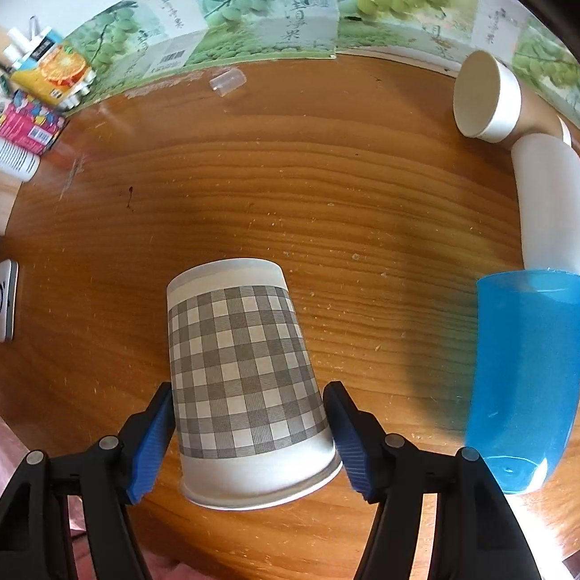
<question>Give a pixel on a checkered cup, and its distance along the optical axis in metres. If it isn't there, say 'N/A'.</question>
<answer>(244, 384), 0.084 metres</answer>
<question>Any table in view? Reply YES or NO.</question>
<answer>YES</answer>
